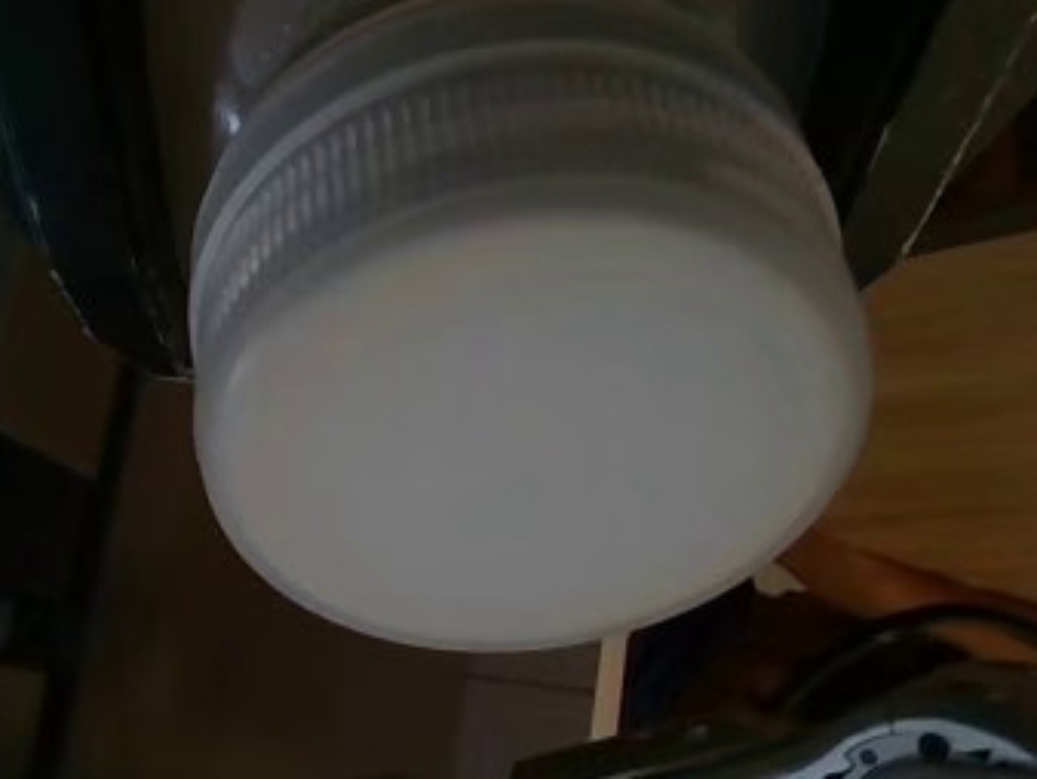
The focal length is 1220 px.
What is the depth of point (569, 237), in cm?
5.7
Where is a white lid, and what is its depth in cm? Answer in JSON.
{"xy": [532, 345], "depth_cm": 6.1}
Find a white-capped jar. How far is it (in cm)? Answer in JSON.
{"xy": [483, 7], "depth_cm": 6.3}
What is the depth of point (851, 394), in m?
0.07
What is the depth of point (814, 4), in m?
0.07
